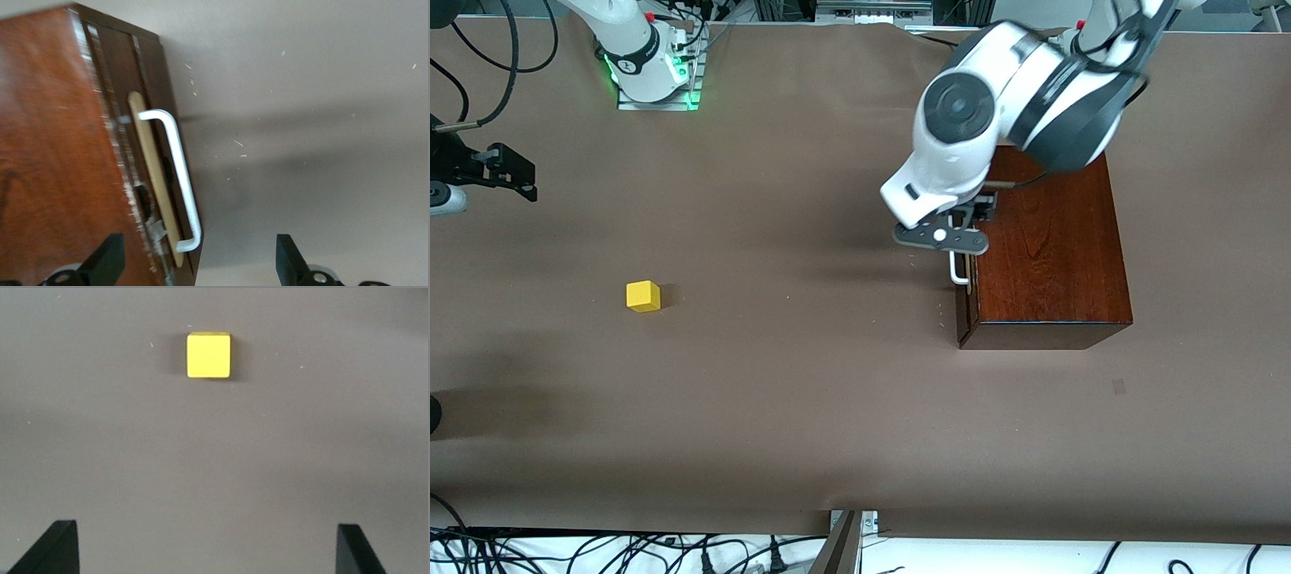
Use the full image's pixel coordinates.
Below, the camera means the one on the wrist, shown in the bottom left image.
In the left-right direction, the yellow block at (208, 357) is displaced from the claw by 23 millimetres to the left.
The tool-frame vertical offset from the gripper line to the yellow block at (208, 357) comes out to 39 millimetres up.
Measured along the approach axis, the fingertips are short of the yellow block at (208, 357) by 358 millimetres.
